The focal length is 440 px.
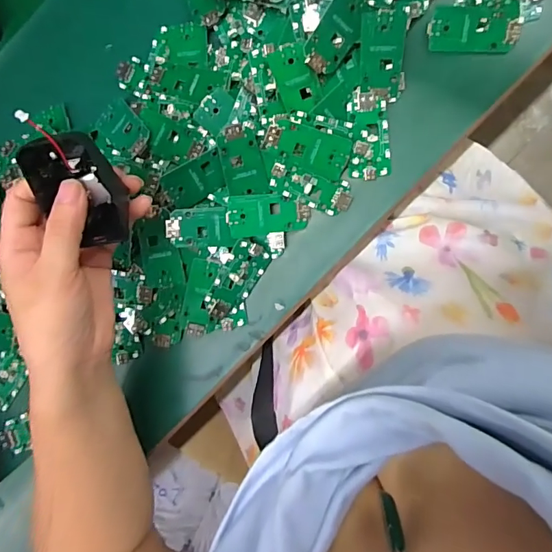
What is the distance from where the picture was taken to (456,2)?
1.039ft

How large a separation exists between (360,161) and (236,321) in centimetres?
15.9

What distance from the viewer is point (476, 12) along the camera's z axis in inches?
12.16

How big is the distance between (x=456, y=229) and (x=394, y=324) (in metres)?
0.120

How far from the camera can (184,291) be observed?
349 mm

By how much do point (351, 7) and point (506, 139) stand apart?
0.866m

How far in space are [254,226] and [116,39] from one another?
0.679ft

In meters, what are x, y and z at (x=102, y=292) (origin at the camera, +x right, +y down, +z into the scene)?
(-0.111, 0.009, 0.285)

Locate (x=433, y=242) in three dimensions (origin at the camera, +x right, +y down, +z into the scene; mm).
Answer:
(142, -33, 406)

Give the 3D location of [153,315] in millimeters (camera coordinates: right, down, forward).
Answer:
(-100, 29, 363)

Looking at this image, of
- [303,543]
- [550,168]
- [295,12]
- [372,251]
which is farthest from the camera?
[550,168]

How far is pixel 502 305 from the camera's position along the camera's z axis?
0.360 metres

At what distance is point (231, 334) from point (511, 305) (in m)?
0.223

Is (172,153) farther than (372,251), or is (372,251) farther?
(372,251)

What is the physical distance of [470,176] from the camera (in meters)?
0.455

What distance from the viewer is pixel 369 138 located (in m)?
0.327

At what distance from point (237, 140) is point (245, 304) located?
12.9cm

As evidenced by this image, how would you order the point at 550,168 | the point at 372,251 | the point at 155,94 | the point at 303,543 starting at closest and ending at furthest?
the point at 303,543 < the point at 155,94 < the point at 372,251 < the point at 550,168

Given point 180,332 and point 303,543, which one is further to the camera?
point 180,332

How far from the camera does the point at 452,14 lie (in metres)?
0.311

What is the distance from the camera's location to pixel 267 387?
1.450 ft

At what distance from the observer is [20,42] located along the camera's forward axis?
14.38 inches

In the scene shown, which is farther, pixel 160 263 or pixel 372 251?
pixel 372 251
